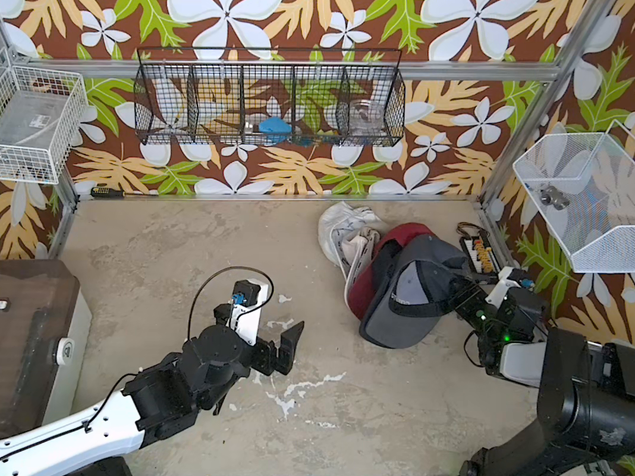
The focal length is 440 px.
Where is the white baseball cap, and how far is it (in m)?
(346, 230), 1.137 m
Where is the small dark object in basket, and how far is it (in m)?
(550, 194), 0.865 m
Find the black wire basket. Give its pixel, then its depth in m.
(219, 95), 0.989 m
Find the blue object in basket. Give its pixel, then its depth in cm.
(274, 128), 96.7 cm
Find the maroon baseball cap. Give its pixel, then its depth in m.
(365, 282), 0.942 m
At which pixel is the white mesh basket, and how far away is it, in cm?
(608, 203), 83.3 cm
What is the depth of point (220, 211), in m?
1.208
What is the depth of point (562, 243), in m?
0.741
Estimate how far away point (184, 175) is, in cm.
122.6
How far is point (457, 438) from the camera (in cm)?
83.6
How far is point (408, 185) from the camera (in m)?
1.249
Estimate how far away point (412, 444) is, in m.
0.831
